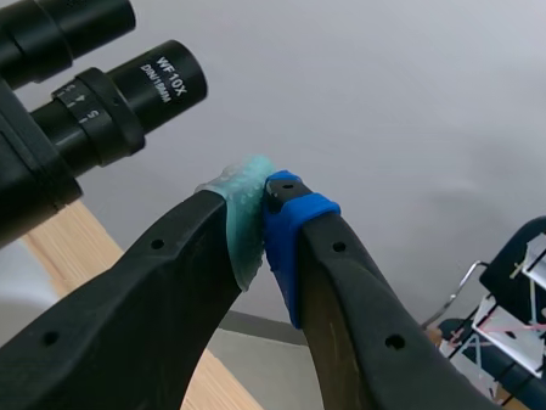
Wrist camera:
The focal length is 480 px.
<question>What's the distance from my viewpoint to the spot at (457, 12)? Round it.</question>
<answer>94 cm</answer>
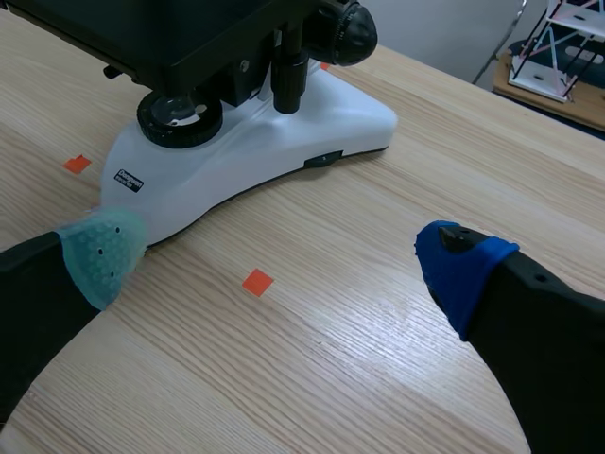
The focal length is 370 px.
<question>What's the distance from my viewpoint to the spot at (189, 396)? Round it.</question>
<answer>26 cm</answer>
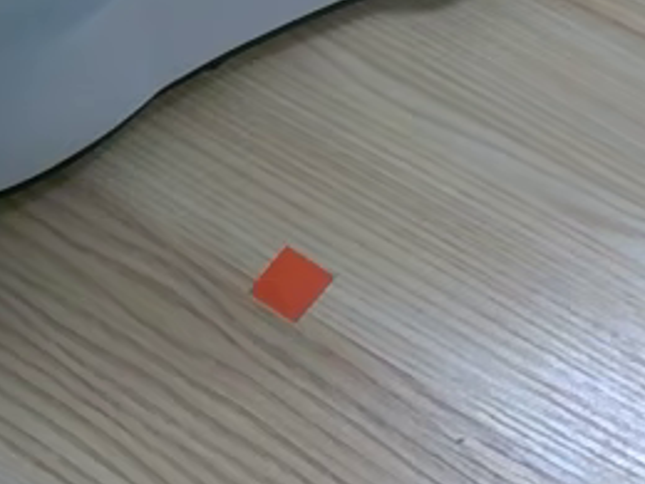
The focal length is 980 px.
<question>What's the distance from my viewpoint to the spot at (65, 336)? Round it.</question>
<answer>30 cm</answer>
